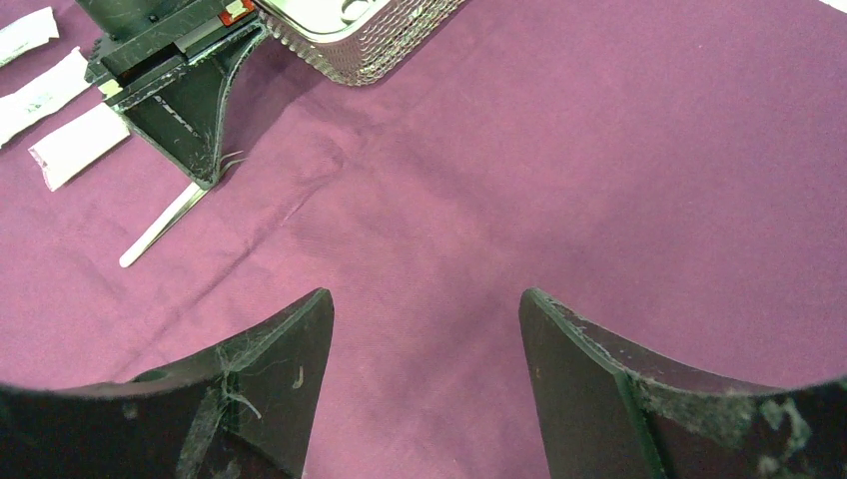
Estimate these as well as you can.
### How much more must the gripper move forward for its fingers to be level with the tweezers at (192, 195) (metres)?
~0.150 m

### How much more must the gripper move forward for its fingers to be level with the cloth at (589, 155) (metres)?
~0.152 m

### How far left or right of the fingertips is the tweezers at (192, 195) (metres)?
left by 0.174 m

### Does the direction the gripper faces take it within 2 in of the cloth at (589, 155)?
no

